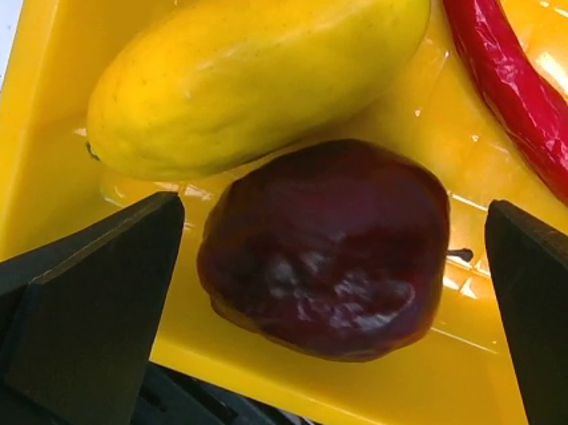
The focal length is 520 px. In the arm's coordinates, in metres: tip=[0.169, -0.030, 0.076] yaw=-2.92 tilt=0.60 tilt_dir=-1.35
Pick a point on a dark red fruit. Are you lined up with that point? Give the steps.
Dark red fruit: pixel (325, 245)
Spot straight below the gripper: (329, 208)
Gap right in the image ≈ -0.001 m
Gap up in the image ≈ -0.009 m
Image right, in the arm's axes = (cos(yaw), sin(yaw)) = (cos(-2.92), sin(-2.92)) = (-0.976, -0.220)
Image up, in the arm's axes = (-sin(yaw), cos(yaw)) = (0.220, -0.976)
Move = gap right × image right + gap up × image up = -0.001 × (-0.976, -0.220) + (-0.009) × (0.220, -0.976) = (-0.001, 0.009) m
Goal = tip + move = (0.169, -0.030) + (-0.001, 0.009) = (0.168, -0.021) m
Length of the move = √((-0.001)² + 0.009²) = 0.009 m
Lined up (within 0.02 m)? 0.009 < 0.02, so yes
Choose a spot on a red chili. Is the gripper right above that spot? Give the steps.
Red chili: pixel (567, 156)
Spot straight below the gripper: (329, 208)
Gap right in the image ≈ 0.083 m
Gap up in the image ≈ 0.007 m
Image right, in the arm's axes = (cos(yaw), sin(yaw)) = (cos(-2.92), sin(-2.92)) = (-0.976, -0.220)
Image up, in the arm's axes = (-sin(yaw), cos(yaw)) = (0.220, -0.976)
Move = gap right × image right + gap up × image up = 0.083 × (-0.976, -0.220) + 0.007 × (0.220, -0.976) = (-0.079, -0.025) m
Goal = tip + move = (0.169, -0.030) + (-0.079, -0.025) = (0.090, -0.055) m
Length of the move = √((-0.079)² + (-0.025)²) = 0.083 m
Lined up (within 0.02 m)? 0.083 ≥ 0.02, so no
